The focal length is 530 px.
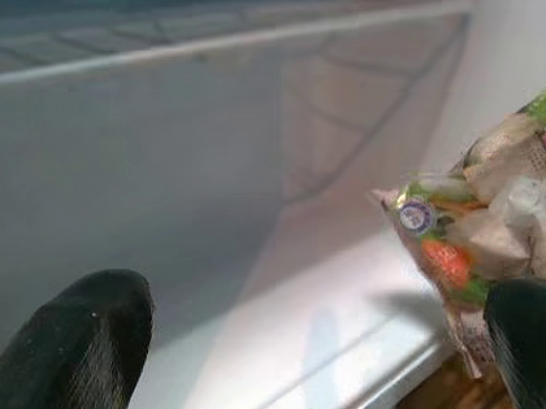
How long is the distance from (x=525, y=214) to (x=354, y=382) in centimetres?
13.7

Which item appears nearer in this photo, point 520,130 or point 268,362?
point 520,130

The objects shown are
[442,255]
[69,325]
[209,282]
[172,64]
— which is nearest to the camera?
[69,325]

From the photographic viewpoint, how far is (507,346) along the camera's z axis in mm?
89

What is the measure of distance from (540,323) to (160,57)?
17.4 cm

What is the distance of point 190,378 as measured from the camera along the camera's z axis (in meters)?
0.30

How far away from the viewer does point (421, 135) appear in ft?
1.37

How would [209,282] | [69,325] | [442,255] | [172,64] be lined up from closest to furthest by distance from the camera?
1. [69,325]
2. [172,64]
3. [442,255]
4. [209,282]

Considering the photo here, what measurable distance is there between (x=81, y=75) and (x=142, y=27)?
0.15 meters

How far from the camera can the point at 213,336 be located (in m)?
0.34

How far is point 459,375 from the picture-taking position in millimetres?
350

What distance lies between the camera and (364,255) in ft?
1.39

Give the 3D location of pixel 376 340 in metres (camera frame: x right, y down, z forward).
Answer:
(0.066, 0.087, 0.329)

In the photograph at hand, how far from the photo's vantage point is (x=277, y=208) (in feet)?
1.57

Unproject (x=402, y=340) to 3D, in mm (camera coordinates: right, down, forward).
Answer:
(83, 88, 330)

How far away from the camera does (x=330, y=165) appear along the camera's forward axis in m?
0.49

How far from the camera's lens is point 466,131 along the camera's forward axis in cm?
38.9

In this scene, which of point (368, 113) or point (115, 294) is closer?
point (115, 294)

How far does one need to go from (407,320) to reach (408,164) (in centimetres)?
14.2

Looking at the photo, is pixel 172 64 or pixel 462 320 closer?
pixel 172 64

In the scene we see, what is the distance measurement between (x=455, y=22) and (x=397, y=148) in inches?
4.27

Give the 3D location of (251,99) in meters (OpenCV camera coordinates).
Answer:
(-0.017, -0.083, 0.426)
